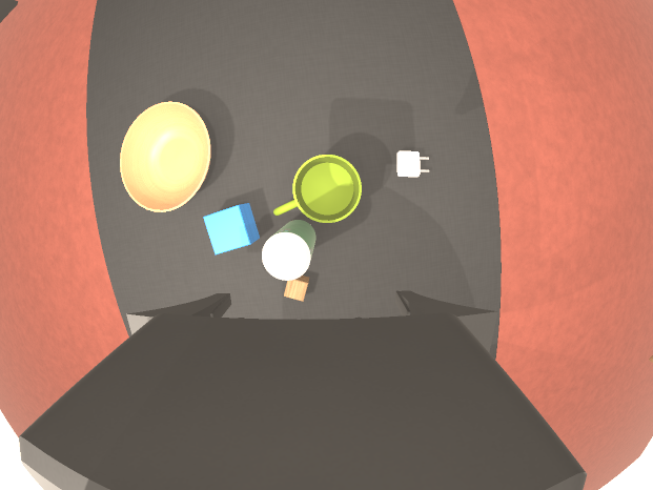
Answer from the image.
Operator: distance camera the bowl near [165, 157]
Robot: Roughly 40.7 cm from the viewpoint.
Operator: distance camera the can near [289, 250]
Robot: Roughly 30.1 cm from the viewpoint.
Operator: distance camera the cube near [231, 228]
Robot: Roughly 37.7 cm from the viewpoint.
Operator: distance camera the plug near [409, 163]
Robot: Roughly 39.1 cm from the viewpoint.
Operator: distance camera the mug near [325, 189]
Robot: Roughly 41.7 cm from the viewpoint.
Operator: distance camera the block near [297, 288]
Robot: Roughly 41.8 cm from the viewpoint.
